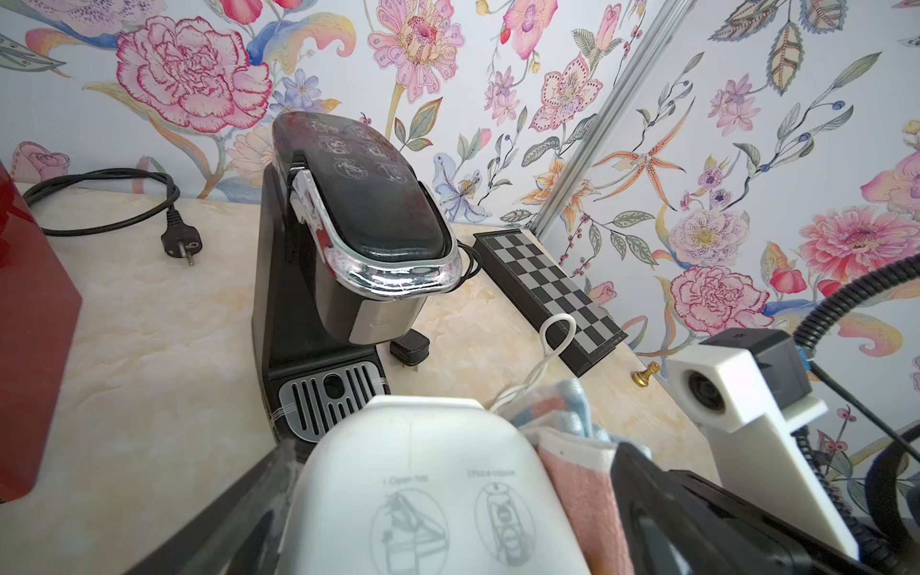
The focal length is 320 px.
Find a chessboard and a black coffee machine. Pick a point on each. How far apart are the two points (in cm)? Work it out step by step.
Chessboard: pixel (528, 276), depth ≈ 62.8 cm
Black coffee machine: pixel (359, 252), depth ≈ 18.2 cm
Difference across the image ≈ 19.7 cm
Depth difference = 62.8 - 18.2 = 44.6 cm
Straight-line distance = sqrt(difference across the image^2 + depth difference^2) = sqrt(19.7^2 + 44.6^2) = 48.8 cm
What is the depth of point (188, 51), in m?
0.39
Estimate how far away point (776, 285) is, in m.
0.54
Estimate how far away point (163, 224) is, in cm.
42.2
